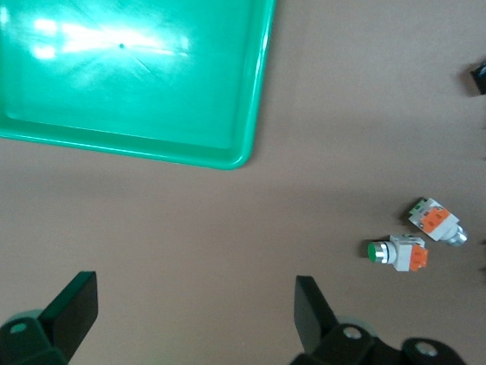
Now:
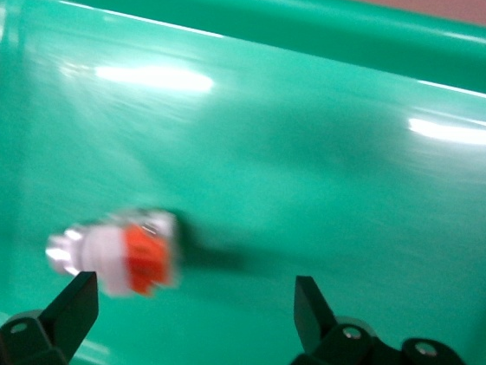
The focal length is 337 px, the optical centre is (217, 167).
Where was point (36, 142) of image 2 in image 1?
[26, 9]
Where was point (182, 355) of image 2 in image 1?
[113, 113]
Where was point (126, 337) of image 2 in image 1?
[84, 109]
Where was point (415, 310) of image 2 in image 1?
[214, 66]
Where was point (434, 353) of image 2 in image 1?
on the gripper
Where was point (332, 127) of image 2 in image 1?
out of view
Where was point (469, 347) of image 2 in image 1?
[239, 80]
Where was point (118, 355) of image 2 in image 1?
[82, 120]
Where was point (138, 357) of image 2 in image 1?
[92, 119]
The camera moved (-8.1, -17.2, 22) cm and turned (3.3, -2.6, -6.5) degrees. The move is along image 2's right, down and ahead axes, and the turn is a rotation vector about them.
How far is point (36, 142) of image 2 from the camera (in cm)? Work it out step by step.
In image 1: (26, 9)
Lens distortion: small
Corrected for the turn = (26, 9) rotated by (-3.3, 2.6, 6.5) degrees = (67, 17)
Shift in y = 17 − 142 = -125 px
Pixels from centre = 17 − 167 = -150 px
Depth = (focal length × move down − pixels from centre × move ahead) ÷ shift = (337 × (-17.2) − (-150) × 22) ÷ (-125) = (-5796.4 − (-3300)) ÷ (-125) = -2496.4 ÷ (-125) = 20.0 cm
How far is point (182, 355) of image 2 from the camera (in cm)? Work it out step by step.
In image 1: (113, 113)
Lens distortion: small
Corrected for the turn = (113, 113) rotated by (-3.3, 2.6, 6.5) degrees = (136, 123)
Shift in y = 123 − 355 = -232 px
Pixels from centre = 123 − 167 = -44 px
Depth = (focal length × move down − pixels from centre × move ahead) ÷ shift = (337 × (-17.2) − (-44) × 22) ÷ (-232) = (-5796.4 − (-968)) ÷ (-232) = -4828.4 ÷ (-232) = 20.8 cm
